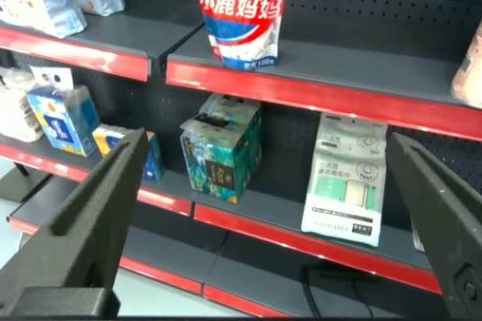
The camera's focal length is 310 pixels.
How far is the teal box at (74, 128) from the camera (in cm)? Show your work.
True span ≈ 19.4 cm
Endpoints: (54, 87), (88, 155)
Span in the image = √((88 − 54)² + (155 − 87)²) = 76 px
Distance from the camera = focal length × true span / span in the image = 310 × 19.4 / 76 = 79.1 cm
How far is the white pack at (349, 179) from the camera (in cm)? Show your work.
True span ≈ 16.3 cm
Endpoints: (311, 173), (383, 185)
Span in the image = √((383 − 311)² + (185 − 173)²) = 73 px
Distance from the camera = focal length × true span / span in the image = 310 × 16.3 / 73 = 69.2 cm
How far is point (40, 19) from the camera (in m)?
0.55
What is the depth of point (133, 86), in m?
0.90
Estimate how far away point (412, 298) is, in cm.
94.3
